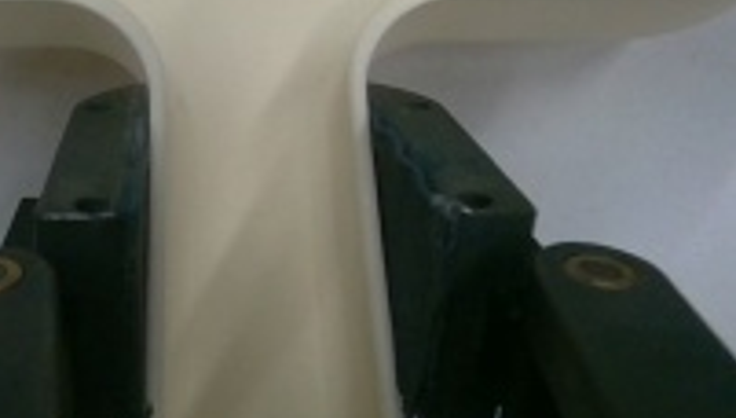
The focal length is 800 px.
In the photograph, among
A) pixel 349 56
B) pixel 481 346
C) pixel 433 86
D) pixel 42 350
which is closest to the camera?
pixel 42 350

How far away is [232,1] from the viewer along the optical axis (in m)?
0.11

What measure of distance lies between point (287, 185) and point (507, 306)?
3.7cm

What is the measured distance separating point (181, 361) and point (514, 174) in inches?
2.64

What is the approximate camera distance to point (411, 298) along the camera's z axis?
86mm

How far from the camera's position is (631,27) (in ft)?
0.37

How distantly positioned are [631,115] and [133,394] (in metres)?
0.10

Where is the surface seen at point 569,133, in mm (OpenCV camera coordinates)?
(33, -13, 143)

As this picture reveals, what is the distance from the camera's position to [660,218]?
14.5 centimetres

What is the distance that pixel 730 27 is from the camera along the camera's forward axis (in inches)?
5.89

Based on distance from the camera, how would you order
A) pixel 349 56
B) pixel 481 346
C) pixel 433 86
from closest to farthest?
pixel 481 346
pixel 349 56
pixel 433 86

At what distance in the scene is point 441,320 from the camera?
0.08 metres

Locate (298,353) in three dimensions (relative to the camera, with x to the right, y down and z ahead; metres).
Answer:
(-0.009, 0.019, 0.104)

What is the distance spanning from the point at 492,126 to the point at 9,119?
8.2 cm

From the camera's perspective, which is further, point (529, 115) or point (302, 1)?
point (529, 115)

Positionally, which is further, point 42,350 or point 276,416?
point 276,416

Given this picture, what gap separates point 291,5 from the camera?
114 mm

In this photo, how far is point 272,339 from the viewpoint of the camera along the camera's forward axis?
4.08 inches

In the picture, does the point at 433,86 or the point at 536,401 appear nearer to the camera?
the point at 536,401

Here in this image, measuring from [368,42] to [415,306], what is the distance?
35 millimetres

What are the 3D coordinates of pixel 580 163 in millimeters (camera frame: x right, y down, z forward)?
(35, -8, 143)

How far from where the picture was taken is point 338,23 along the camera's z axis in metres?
0.11

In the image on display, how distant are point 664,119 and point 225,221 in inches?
3.21
